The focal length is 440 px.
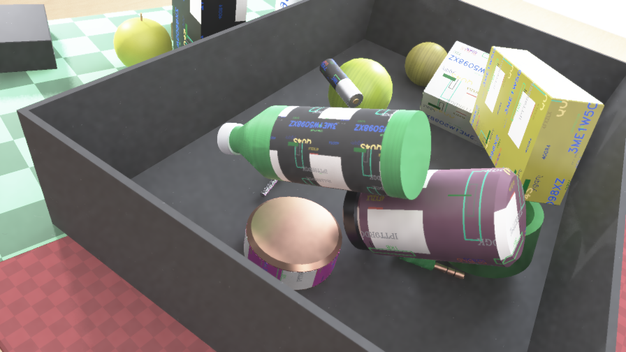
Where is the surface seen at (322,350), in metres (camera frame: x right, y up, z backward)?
(0.005, -0.098, -0.245)

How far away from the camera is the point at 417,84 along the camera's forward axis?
2.291 feet

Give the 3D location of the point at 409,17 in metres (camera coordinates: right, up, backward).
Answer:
(0.161, 0.264, -0.730)

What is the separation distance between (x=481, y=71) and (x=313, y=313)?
0.453 m

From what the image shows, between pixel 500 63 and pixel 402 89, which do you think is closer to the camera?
pixel 500 63

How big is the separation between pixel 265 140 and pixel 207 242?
12.6 centimetres

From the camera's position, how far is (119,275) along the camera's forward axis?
14.15 inches

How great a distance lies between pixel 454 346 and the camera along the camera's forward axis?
1.194 ft

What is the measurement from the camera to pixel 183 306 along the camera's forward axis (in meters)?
0.320

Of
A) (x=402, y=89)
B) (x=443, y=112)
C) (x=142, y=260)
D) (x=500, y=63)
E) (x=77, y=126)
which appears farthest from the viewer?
(x=402, y=89)

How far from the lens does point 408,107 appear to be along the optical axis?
2.103 feet

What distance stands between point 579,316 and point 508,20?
48.9 centimetres

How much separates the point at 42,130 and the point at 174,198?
0.485 feet

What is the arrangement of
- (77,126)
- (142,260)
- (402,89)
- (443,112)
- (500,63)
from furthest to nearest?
(402,89), (443,112), (500,63), (77,126), (142,260)

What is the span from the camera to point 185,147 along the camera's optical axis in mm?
488

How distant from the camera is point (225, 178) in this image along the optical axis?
1.519 ft

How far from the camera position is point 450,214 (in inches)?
12.74

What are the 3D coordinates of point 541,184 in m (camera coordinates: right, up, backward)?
(0.192, -0.007, -0.370)

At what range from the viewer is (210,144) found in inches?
19.64

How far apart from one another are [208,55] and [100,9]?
190.7cm

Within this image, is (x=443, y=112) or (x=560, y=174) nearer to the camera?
(x=560, y=174)

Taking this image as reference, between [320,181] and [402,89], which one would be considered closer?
[320,181]

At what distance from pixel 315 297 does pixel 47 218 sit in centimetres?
24.7
